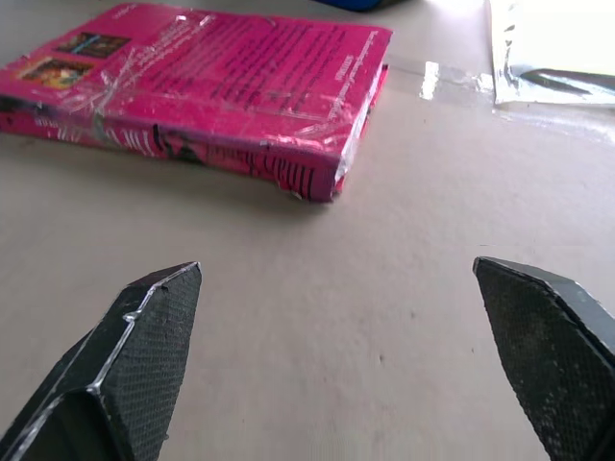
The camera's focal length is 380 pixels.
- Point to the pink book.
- [211, 67]
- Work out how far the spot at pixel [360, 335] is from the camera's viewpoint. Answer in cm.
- 13.7 cm
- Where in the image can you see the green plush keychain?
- not in frame
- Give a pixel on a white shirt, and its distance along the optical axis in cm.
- no white shirt in this image
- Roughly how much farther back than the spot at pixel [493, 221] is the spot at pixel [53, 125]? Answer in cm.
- 3.3 cm
